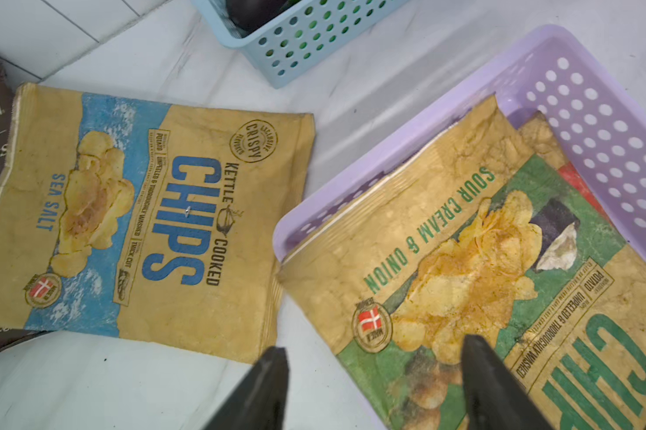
How far back from the lens is the blue-label bag at pixel (141, 217)? (Unit: cm) Use a full sentence.

The estimated depth of the blue-label bag at pixel (141, 217) from the camera is 27 cm.

Do we move right or left to line up with the blue-label bag at pixel (141, 217)? Use a full sentence.

To bring the tool in line with the blue-label bag at pixel (141, 217), nudge it left.

